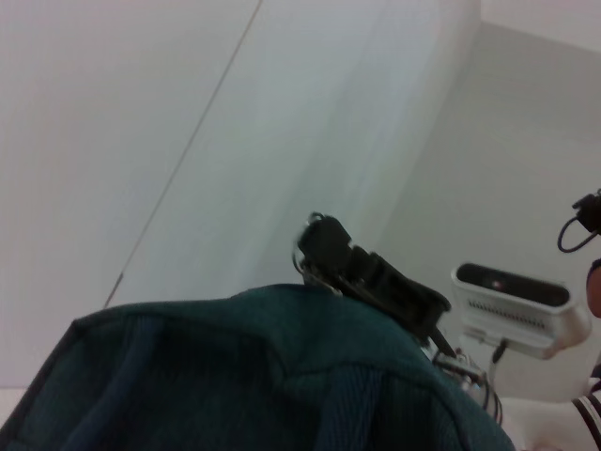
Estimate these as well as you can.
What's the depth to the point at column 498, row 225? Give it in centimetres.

153 centimeters

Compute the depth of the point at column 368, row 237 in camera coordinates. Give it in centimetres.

144 centimeters

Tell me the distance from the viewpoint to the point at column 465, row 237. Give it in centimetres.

153 centimeters

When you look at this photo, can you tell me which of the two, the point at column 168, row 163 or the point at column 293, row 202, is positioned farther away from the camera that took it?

The point at column 293, row 202

